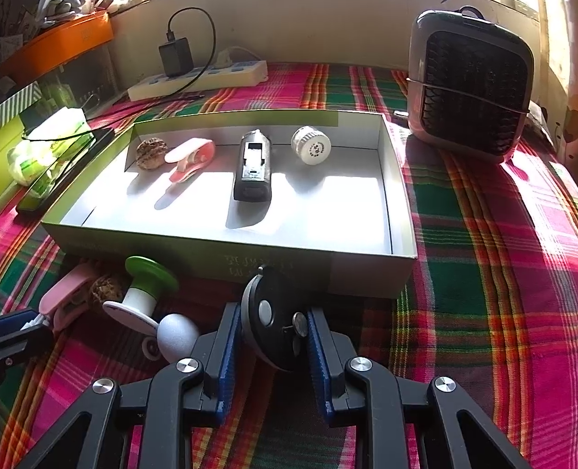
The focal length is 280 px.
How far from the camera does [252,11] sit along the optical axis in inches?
15.81

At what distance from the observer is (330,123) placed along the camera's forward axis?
0.725ft

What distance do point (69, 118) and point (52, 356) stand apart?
35.6cm

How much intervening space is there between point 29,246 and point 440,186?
37.4 centimetres

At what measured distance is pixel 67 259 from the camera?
0.171 m

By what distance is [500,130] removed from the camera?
18.4 cm

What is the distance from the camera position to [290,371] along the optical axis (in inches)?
4.33

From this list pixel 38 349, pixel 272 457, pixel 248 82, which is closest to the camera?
pixel 272 457

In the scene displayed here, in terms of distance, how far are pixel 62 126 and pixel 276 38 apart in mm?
401

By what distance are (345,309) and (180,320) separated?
81 millimetres

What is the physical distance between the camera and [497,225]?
17.0cm

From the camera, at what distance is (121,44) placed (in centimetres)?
44.9

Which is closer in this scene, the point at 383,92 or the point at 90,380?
the point at 90,380

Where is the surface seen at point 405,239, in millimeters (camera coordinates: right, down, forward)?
(58, 2, 132)

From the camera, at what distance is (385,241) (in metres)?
0.164

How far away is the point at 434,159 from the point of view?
0.740 feet

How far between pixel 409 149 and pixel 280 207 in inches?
5.54

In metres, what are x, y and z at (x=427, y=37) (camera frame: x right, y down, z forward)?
(0.117, -0.161, 0.169)

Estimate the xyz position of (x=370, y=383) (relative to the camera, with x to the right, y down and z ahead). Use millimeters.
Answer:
(24, 43, 71)

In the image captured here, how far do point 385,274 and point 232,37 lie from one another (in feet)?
1.754

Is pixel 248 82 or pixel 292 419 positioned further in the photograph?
pixel 248 82

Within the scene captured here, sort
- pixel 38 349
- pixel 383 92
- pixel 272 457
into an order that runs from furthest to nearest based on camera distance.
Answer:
pixel 383 92, pixel 38 349, pixel 272 457

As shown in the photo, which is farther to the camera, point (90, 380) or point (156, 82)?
point (156, 82)
